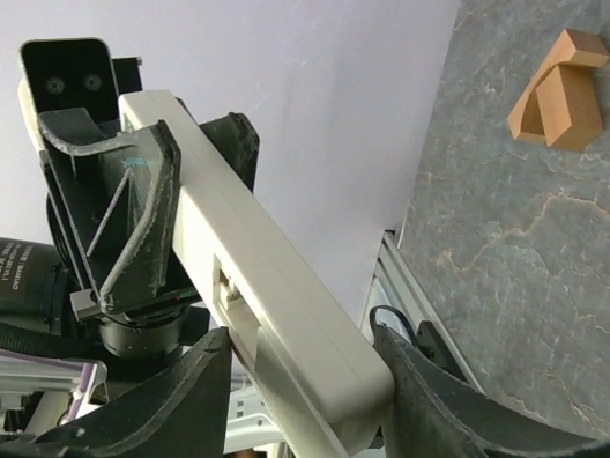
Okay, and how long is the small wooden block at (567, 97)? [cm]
5.6
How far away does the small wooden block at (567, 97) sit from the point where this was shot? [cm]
31.9
